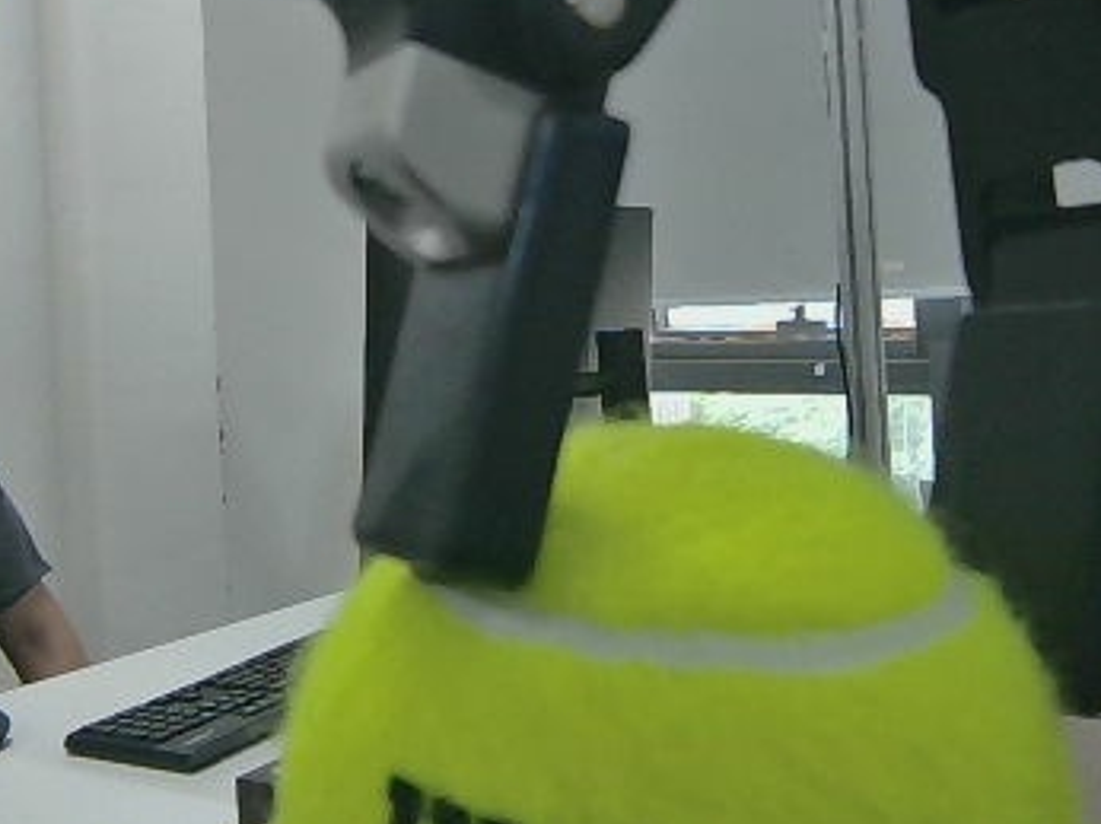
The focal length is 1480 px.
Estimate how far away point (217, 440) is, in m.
2.314
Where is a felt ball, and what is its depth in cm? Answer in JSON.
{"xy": [736, 765], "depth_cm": 10.5}
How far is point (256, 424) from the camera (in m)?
2.366
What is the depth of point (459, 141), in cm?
10.9
